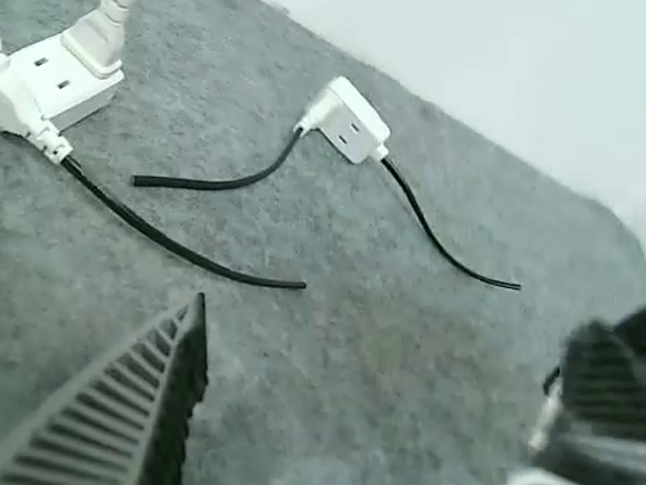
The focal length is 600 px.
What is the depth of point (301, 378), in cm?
24.7
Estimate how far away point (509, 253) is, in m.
0.460
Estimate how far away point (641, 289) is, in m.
0.615
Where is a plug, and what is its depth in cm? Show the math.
Pixel: (339, 110)
Endpoints: (315, 99), (383, 142)
Size in the image = √((383 - 315)² + (142 - 99)²) = 80 px
True size ≈ 5.0 cm
Distance = focal length · true size / size in the image = 600 · 5.0 / 80 = 37.5 cm
